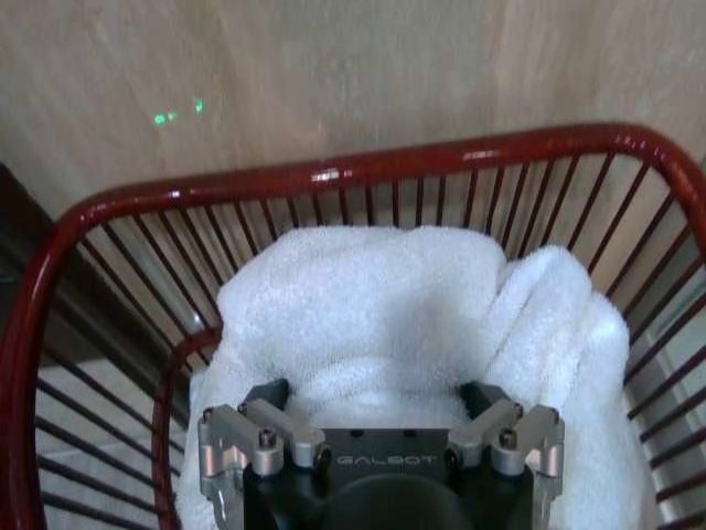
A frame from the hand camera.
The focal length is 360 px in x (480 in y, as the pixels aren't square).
The surface at column 225, row 158 or the surface at column 415, row 30, farther from camera? -> The surface at column 225, row 158.
The surface at column 489, row 73 or the surface at column 55, row 214, farther from camera? -> The surface at column 55, row 214.
The surface at column 610, row 115 or the surface at column 210, row 73, farther from camera? -> The surface at column 610, row 115.
i need the depth for the surface at column 501, row 138
In cm, please. Round it. -> 22 cm.
Please give distance of the surface at column 225, row 158 from the surface at column 210, row 73. In cm, please. Round it. -> 4 cm.
